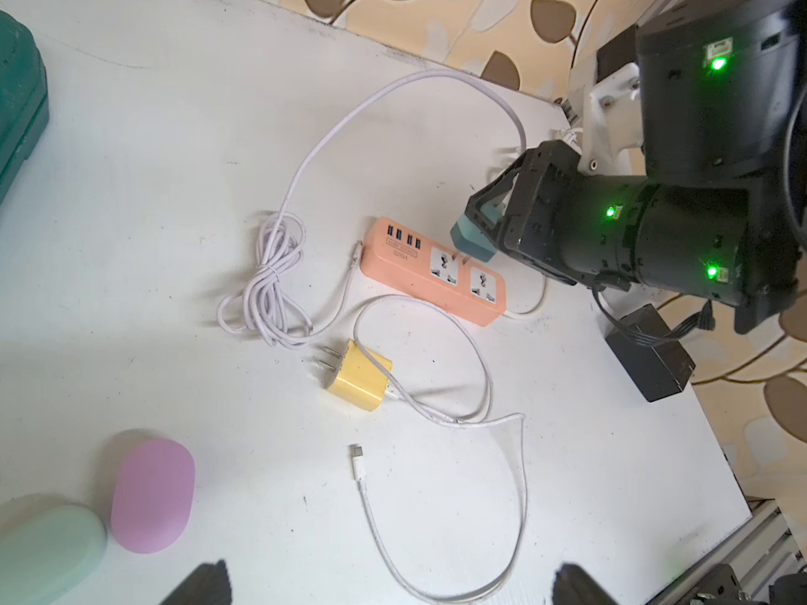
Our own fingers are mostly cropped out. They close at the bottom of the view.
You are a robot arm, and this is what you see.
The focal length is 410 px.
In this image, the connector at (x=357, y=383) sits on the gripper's left.
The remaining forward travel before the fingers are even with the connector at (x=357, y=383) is 8.4in.
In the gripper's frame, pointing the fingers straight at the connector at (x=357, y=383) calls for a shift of 1.0in to the left and 3.0in down.
